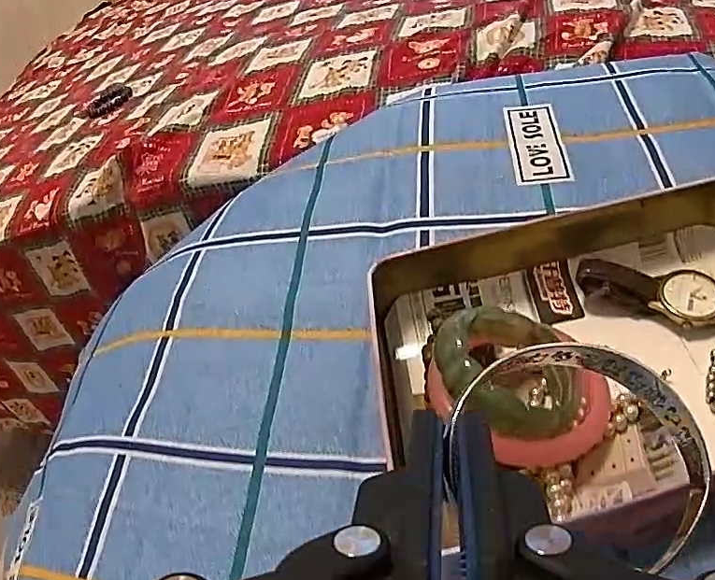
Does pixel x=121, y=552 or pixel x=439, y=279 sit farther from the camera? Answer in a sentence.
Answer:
Pixel x=439, y=279 is the more distant one.
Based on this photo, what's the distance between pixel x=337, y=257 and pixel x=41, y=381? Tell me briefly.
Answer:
0.673 meters or so.
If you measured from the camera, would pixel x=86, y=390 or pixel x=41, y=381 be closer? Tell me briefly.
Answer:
pixel x=86, y=390
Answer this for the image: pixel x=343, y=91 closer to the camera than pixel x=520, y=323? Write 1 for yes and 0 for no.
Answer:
0
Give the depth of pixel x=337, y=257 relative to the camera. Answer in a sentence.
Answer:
The depth is 0.342 meters.
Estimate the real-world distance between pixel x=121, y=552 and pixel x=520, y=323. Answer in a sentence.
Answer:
It's about 0.209 meters.
